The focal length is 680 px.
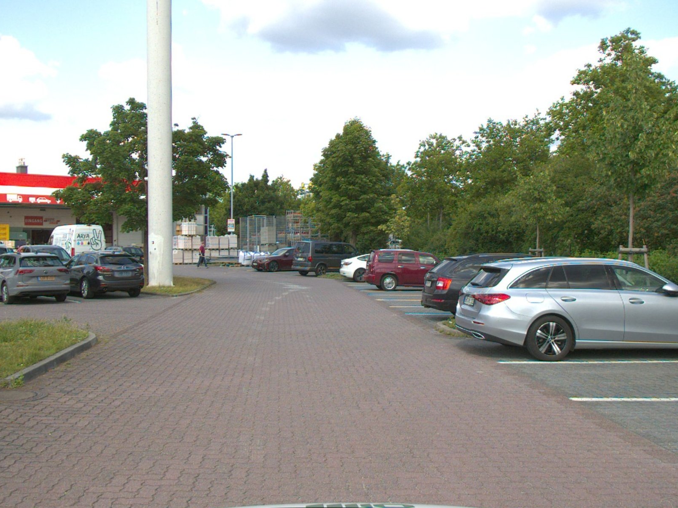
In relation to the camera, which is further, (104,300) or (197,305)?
(104,300)

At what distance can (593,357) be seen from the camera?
1030 centimetres

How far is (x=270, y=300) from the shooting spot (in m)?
21.1

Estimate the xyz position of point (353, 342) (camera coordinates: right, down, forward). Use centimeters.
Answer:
(25, 147, 1192)

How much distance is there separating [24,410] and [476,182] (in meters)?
52.6

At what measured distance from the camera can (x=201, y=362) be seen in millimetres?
9409

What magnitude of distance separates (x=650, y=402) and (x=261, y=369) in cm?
457

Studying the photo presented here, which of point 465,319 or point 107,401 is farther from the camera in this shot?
point 465,319

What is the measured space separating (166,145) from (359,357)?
1799cm

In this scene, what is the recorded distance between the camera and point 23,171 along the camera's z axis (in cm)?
7788

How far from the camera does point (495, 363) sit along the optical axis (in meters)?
9.76

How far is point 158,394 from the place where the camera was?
7363mm

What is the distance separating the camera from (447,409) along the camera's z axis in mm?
6818

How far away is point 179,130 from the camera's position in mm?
27896

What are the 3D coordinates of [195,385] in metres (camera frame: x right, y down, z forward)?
(-1.64, 1.44, 7.82)

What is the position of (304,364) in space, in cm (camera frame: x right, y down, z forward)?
(-48, 146, 946)

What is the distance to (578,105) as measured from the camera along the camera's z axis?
1820 inches

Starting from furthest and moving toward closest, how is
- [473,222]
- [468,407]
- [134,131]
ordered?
[473,222] → [134,131] → [468,407]

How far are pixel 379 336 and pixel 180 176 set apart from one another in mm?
19535

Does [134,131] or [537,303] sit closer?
[537,303]

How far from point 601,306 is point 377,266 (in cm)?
1692

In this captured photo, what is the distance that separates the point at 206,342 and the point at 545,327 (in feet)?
17.9

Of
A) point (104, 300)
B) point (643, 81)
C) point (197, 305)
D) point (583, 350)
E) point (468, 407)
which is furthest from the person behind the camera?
point (104, 300)
